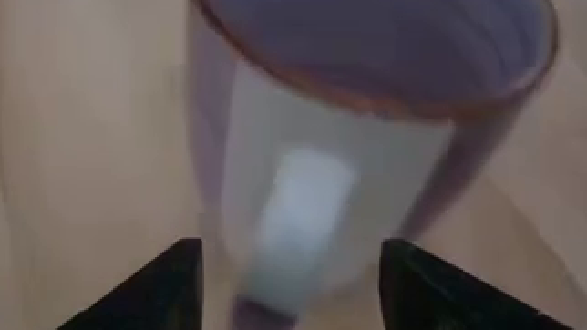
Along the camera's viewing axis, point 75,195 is 209 mm out.
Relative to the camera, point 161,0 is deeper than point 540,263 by 58 mm.
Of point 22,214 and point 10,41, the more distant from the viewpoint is point 10,41.
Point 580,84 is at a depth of 300 mm.
